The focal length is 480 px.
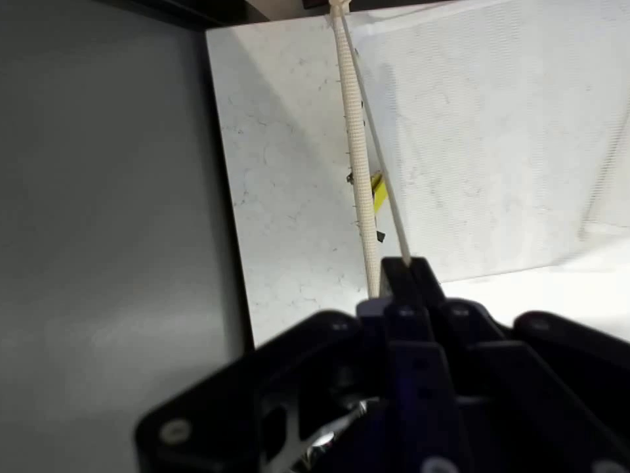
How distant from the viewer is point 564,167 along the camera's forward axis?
1.695 feet

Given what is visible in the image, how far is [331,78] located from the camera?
0.51 metres

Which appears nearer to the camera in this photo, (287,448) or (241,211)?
(287,448)

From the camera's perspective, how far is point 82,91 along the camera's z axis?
11.52 inches

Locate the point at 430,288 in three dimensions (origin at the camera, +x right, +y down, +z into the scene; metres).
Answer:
(0.034, 0.015, 0.143)

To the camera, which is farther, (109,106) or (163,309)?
(163,309)

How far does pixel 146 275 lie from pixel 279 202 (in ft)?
0.72

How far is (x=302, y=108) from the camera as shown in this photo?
1.697ft

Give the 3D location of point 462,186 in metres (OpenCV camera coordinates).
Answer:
(0.162, -0.055, 0.531)

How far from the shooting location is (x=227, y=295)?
576 mm

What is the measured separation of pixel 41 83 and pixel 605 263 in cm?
56.7

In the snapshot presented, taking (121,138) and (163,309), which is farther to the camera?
(163,309)

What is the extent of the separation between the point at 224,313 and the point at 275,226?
0.387ft

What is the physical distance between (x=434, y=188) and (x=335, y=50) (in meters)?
0.18

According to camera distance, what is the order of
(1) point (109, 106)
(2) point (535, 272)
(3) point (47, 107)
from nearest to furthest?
(3) point (47, 107) < (1) point (109, 106) < (2) point (535, 272)

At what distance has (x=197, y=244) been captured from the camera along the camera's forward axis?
0.48 meters

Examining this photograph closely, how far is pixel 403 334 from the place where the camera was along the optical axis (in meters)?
0.12

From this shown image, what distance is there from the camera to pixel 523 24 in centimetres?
47.7

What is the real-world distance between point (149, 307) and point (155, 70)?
19.8 cm

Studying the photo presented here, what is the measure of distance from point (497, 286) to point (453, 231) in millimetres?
87

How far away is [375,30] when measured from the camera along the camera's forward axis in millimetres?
489

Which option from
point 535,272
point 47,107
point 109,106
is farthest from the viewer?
point 535,272

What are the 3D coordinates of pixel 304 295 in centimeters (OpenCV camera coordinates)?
(-1.3, 7.2, 58.6)
